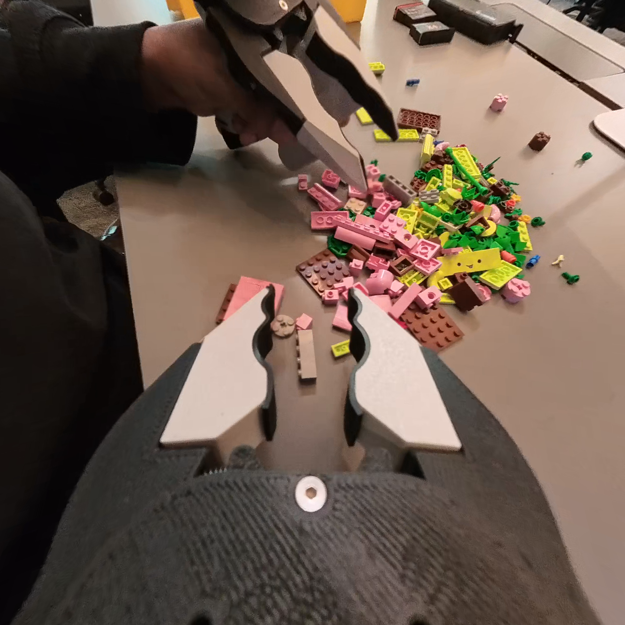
Estimate how far from the lens pixel column 525, row 189 is.
10.3 inches
Pixel column 474, row 23 vs pixel column 29, row 325: is the first one nearer the camera? (yes/no)
no
Say which is nearer to the lens: pixel column 341, row 399 or pixel column 216, row 461.
pixel column 216, row 461
How far does pixel column 559, row 298 lie from the point of view of this shot?
8.1 inches
